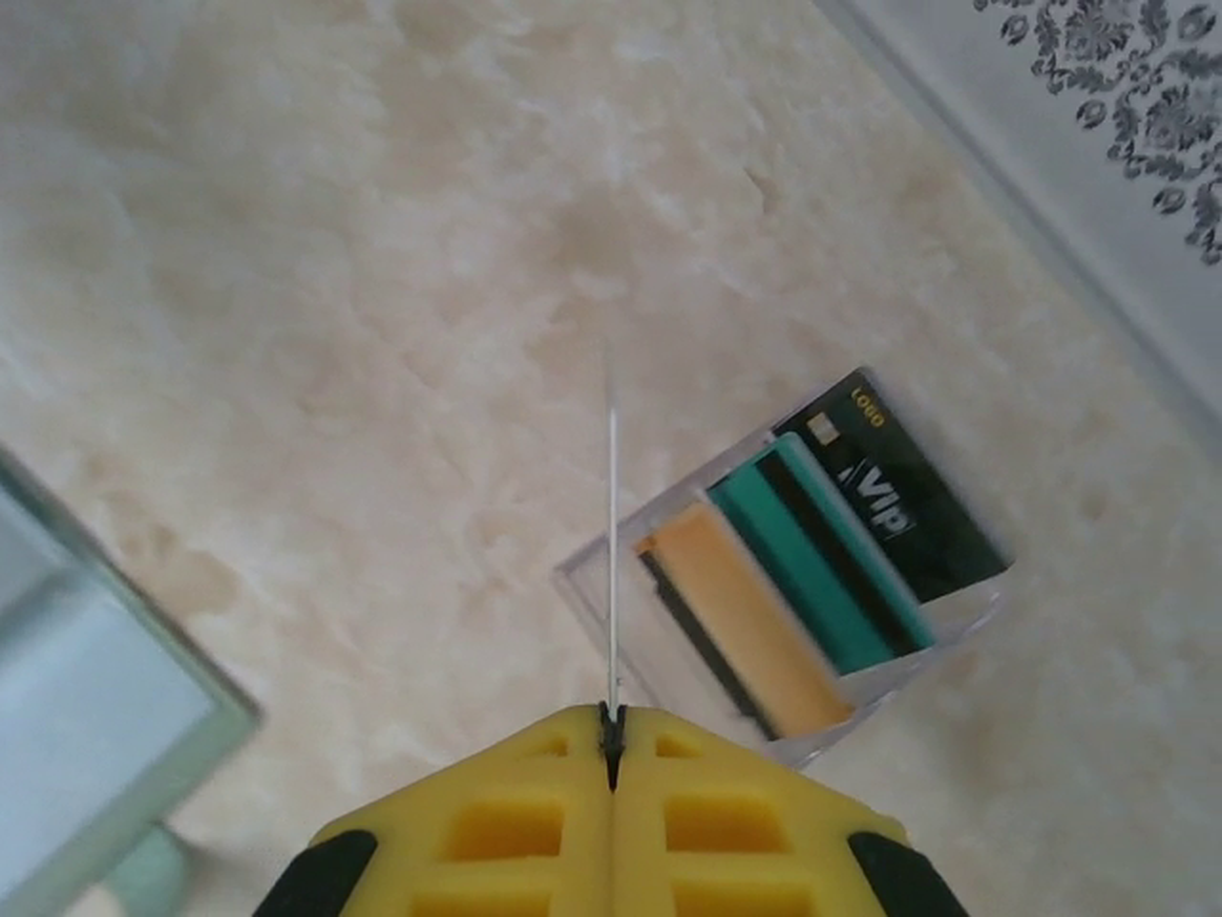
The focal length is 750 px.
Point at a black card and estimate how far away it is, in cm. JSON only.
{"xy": [927, 533], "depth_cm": 26.8}
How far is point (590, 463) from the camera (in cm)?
31.4
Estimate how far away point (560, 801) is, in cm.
7.0
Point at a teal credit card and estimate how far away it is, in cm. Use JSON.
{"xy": [783, 505], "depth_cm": 27.0}
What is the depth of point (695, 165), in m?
0.370
